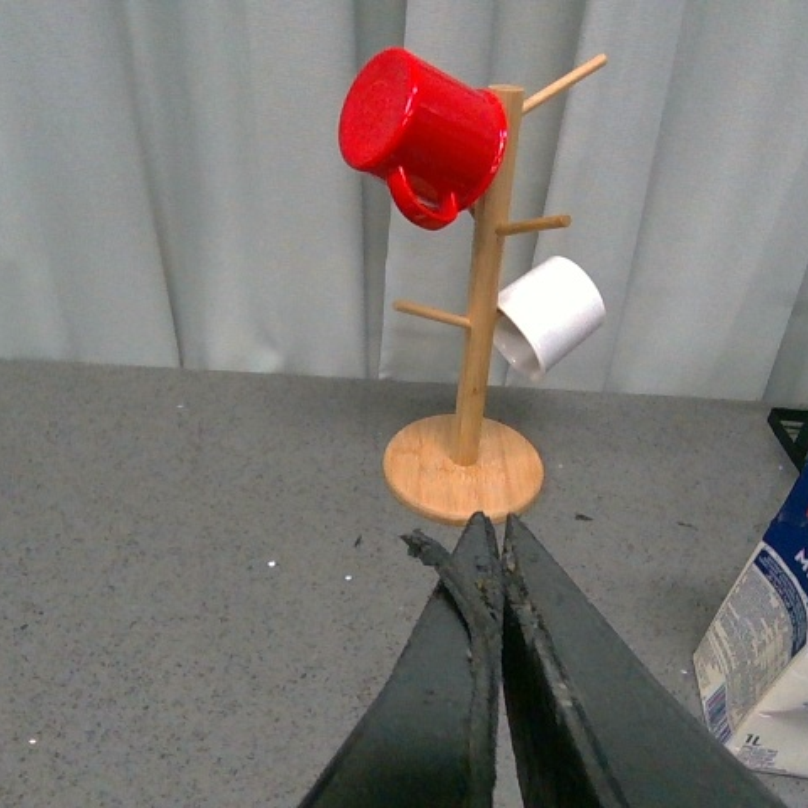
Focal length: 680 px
the red mug at [418, 127] - width: 9.2 centimeters
the red mug at [418, 127] → the wooden mug tree at [451, 467] length: 27.8 centimeters
the white mug at [552, 307] span across: 6.5 centimeters
the white mug at [552, 307] compared to the red mug at [418, 127], nearer: The red mug
